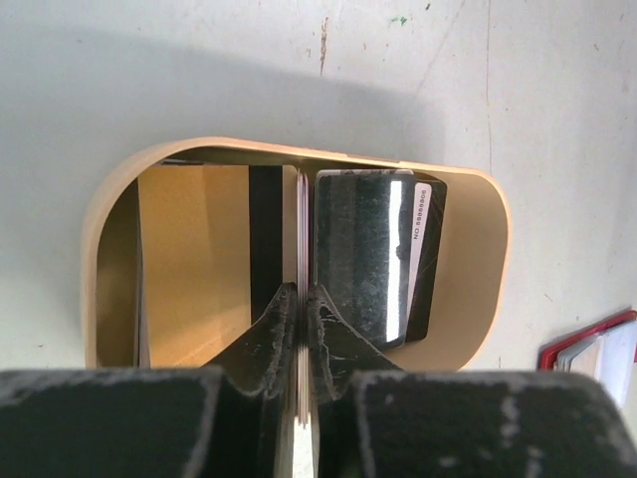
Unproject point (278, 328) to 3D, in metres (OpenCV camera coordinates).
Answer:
(-0.009, 0.021, 0.100)

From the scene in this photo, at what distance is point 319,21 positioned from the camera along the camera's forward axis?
0.605ft

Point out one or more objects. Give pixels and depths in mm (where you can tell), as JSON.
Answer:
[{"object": "dark card", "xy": [374, 254], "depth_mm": 175}, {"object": "tan oval tray", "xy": [296, 149]}]

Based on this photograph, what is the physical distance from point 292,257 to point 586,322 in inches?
13.20

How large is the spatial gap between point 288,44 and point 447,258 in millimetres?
137

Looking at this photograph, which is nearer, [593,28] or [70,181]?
[70,181]

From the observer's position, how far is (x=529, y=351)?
13.04 inches

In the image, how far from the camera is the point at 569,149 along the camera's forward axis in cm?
31.0

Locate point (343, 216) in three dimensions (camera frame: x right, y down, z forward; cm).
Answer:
(1.0, -0.9, 16.7)

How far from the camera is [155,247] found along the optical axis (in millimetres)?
131

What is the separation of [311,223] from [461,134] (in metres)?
0.131

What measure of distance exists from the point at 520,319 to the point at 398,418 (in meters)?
0.320

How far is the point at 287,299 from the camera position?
0.407 feet

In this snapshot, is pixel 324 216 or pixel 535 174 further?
pixel 535 174

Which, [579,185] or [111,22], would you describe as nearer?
[111,22]

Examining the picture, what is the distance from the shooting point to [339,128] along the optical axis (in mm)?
200

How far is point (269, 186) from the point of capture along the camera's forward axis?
149 millimetres

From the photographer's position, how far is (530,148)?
11.17 inches
